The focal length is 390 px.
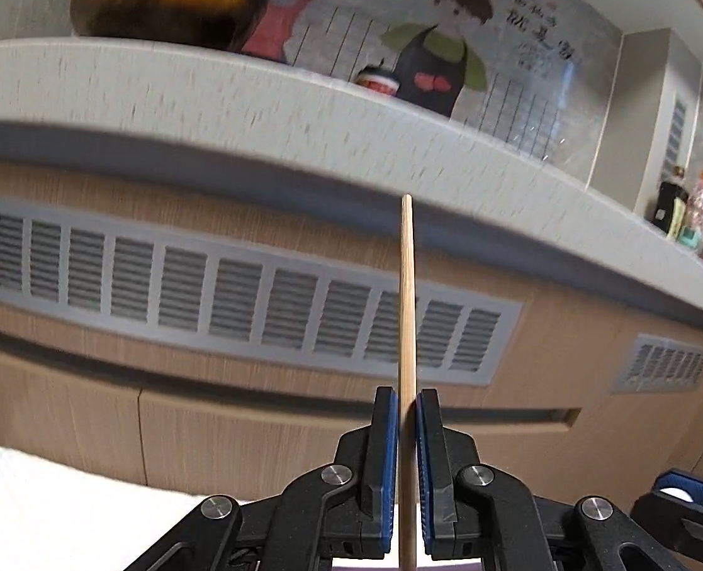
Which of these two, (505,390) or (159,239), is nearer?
(159,239)

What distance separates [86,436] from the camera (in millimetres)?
256

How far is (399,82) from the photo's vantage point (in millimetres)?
753

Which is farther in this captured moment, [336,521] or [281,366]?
[281,366]

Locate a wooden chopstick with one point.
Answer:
(405, 310)

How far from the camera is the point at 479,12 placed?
719 millimetres

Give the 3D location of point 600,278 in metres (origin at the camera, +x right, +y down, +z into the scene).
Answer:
(0.235, -0.008, 0.312)

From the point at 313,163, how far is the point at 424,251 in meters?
0.103

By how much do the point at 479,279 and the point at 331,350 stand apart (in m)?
0.124

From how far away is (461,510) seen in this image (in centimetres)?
7.1

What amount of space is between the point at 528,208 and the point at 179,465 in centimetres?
34.5

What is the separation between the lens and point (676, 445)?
500mm

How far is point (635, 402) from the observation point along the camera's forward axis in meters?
0.398

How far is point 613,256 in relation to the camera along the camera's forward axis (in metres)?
0.276

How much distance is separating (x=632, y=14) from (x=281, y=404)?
4.054 ft

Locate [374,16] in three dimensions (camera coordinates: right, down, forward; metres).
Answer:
(0.030, -0.583, 0.692)

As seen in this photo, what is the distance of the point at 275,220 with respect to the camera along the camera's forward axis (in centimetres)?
24.1
